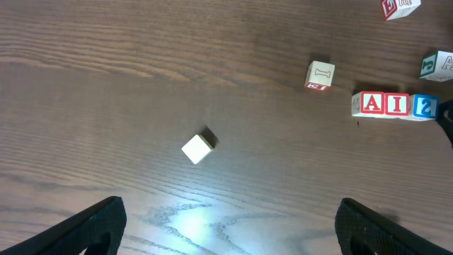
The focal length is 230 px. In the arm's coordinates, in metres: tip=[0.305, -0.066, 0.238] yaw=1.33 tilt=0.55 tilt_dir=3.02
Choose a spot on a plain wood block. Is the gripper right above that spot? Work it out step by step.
Plain wood block: at (197, 149)
Where the gripper would land: (240, 164)
Error right in the image ~ -0.058 m
Error up in the image ~ 0.023 m
Image right, in the arm's axes = (cos(yaw), sin(yaw)) = (cos(1.33), sin(1.33)) = (0.238, 0.971)
Image up, in the arm's axes = (-sin(yaw), cos(yaw)) = (-0.971, 0.238)
Move = error right * image right + error up * image up = -0.058 * (0.238, 0.971) + 0.023 * (-0.971, 0.238) = (-0.036, -0.051) m
Target = tip + move = (0.305, -0.066) + (-0.036, -0.051) = (0.269, -0.117) m
Distance to move = sqrt((-0.036)**2 + (-0.051)**2) = 0.062 m
Lined up (within 0.02 m)? 0.062 >= 0.02, so no
